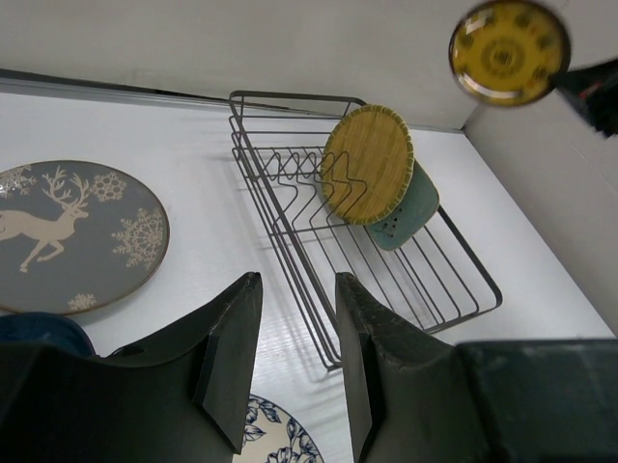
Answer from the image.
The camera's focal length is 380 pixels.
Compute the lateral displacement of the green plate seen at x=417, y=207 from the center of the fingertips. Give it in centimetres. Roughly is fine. Right: 15 cm.
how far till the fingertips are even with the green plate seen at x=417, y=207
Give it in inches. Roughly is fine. About 11 in.
